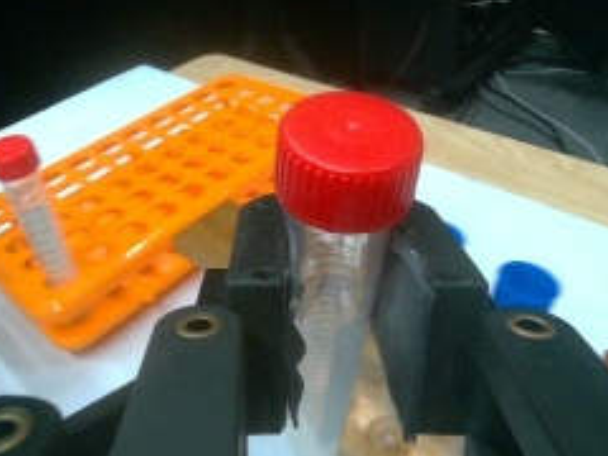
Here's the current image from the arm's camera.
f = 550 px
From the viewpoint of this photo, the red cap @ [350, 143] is 0.067 m away.
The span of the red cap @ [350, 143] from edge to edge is 0.017 m.
